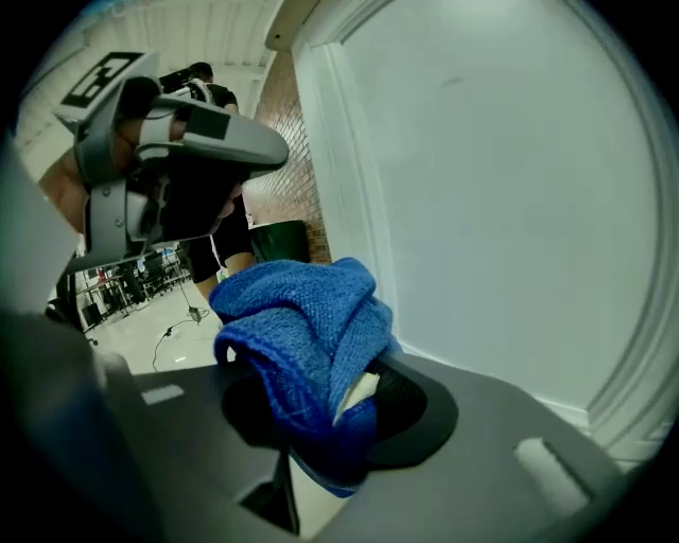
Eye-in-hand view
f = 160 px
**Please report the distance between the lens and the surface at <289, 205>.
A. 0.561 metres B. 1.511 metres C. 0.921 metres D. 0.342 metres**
B

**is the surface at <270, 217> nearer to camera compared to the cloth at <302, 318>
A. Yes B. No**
B

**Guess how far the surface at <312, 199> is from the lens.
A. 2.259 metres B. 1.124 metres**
B

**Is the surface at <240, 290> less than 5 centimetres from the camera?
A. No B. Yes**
A

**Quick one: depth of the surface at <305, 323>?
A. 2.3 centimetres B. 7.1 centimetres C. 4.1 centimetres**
B

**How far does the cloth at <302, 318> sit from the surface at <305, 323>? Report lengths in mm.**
3 millimetres

